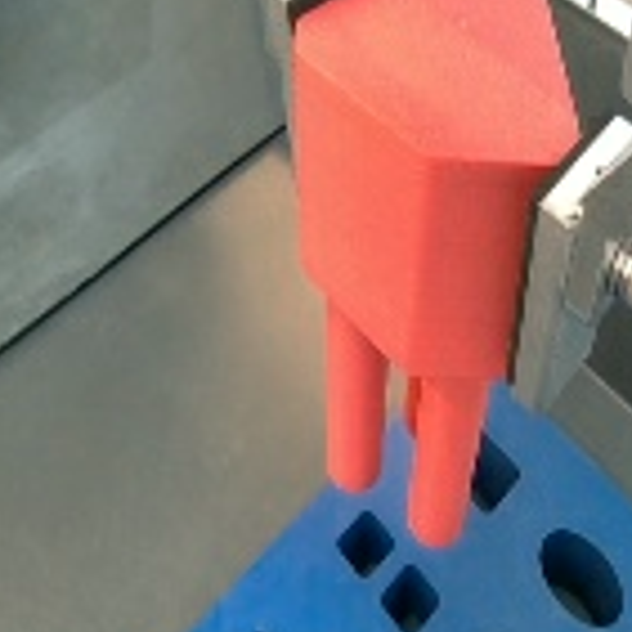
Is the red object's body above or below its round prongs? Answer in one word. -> Above
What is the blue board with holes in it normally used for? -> It is normally used for holding pegs or parts that are inserted into its holes.
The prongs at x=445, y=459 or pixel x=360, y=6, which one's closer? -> Pixel x=360, y=6.
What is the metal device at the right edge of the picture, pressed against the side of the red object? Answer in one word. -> Gripper
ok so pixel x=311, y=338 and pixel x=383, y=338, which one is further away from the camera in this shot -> Pixel x=311, y=338.
